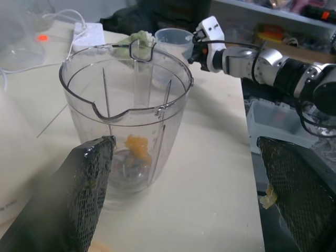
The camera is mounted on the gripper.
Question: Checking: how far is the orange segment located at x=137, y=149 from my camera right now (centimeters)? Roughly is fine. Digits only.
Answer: 21

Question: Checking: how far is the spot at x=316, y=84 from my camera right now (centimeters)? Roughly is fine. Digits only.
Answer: 31

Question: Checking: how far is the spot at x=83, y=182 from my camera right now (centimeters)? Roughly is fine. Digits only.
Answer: 6

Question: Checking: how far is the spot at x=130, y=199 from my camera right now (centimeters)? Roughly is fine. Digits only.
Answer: 30

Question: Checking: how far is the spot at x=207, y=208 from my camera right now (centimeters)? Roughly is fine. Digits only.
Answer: 30

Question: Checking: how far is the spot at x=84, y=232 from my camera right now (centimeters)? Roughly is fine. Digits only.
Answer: 6

